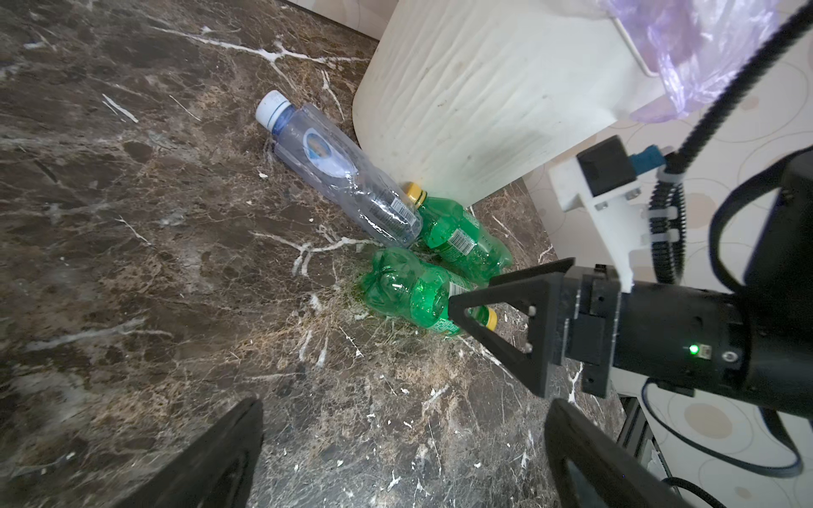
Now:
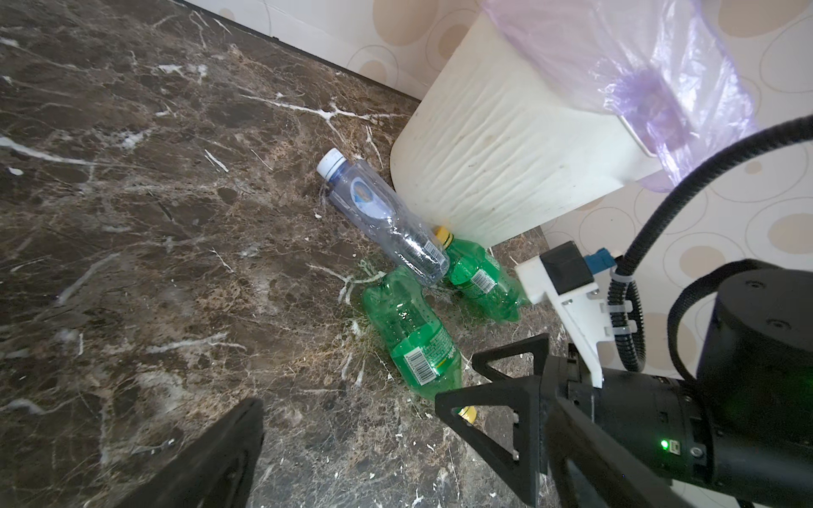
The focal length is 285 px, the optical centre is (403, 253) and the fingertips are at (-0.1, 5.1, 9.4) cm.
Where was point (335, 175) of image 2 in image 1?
[280, 124]
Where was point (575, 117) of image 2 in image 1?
[560, 26]
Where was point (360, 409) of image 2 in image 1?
[323, 392]
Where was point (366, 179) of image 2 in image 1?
[320, 130]
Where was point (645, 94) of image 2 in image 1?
out of view
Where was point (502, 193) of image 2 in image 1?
[478, 136]
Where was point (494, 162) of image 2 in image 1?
[467, 98]
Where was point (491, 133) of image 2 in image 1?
[461, 60]
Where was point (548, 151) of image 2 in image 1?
[528, 77]
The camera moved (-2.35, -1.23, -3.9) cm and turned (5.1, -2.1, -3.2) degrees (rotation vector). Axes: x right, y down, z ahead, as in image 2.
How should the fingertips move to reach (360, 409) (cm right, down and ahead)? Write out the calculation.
In image 1: (323, 392)
Lens distortion: small
Without the rotation = (323, 392) rotated by (-5.1, 2.1, 3.2) degrees = (322, 419)
Disparity in x = 322 − 360 = -38 px
Pixels from centre = 322 − 403 = -81 px
Depth = (focal length × move right − pixels from centre × move ahead) / disparity = (285 × (-2.35) − (-81) × (-3.9)) / (-38) = (-669.75 − 315.9) / (-38) = -985.65 / (-38) = 25.9 cm
Right of the camera ≈ -3.9 cm
Down from the camera ≈ 13.3 cm
From the fingertips = (right, down, depth) − fingertips = (-3.9, 13.3, 25.9) − (-0.1, 5.1, 9.4) = (-3.8, 8.2, 16.5) cm
Is that point where the fingertips would close? no
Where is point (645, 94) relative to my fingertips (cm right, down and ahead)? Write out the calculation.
In image 1: out of view, so can't triangulate
Depth by eye ≈ 20.8 cm
Right of the camera ≈ 17.7 cm
Down from the camera ≈ -10.9 cm
From the fingertips = (right, down, depth) − fingertips = (17.7, -10.9, 20.8) − (-0.1, 5.1, 9.4) = (17.8, -16.0, 11.4) cm
Is that point where the fingertips would close? no
